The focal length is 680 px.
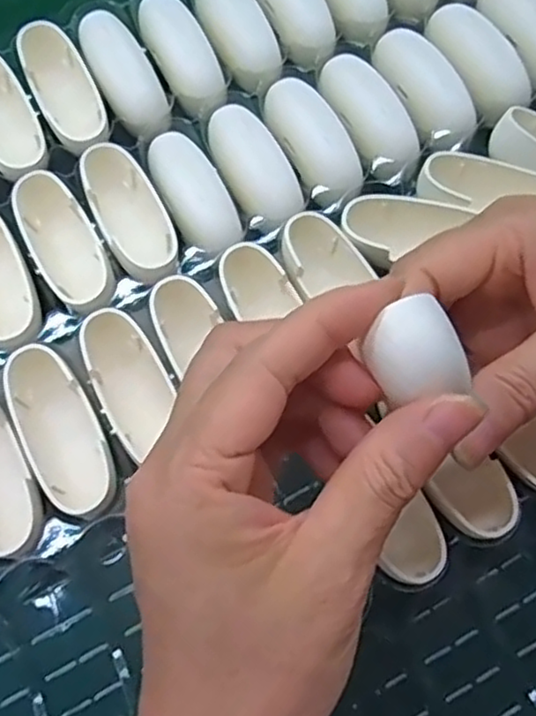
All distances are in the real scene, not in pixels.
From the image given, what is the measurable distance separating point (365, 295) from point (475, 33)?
0.215 m

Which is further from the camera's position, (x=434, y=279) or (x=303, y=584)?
(x=434, y=279)

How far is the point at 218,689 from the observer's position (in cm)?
15.9

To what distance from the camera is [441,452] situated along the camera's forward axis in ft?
0.567

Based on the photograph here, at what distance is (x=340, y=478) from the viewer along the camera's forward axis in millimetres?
174

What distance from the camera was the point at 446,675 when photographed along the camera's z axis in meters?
0.261

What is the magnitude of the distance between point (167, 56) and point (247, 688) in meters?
0.274

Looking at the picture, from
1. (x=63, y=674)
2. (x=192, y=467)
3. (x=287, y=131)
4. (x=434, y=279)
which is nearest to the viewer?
(x=192, y=467)

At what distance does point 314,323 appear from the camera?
0.171 meters

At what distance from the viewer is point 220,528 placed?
161mm

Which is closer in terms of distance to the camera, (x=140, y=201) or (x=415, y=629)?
(x=415, y=629)

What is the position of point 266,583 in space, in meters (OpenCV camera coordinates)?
(0.000, 0.052, 0.164)

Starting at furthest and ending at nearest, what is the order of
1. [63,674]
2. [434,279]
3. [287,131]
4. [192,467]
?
[287,131], [63,674], [434,279], [192,467]

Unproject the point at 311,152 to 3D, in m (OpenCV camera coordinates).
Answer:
(0.020, -0.092, 0.301)

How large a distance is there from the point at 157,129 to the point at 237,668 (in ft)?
0.793

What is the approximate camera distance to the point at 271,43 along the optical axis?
1.082 ft

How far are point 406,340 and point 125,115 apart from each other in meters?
0.204

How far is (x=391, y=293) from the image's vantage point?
177mm

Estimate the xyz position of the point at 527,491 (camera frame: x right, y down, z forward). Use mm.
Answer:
(96, 49, 259)

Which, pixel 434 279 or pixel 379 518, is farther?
pixel 434 279

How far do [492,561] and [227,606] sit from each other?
14.7 centimetres

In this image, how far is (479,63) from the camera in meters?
0.321
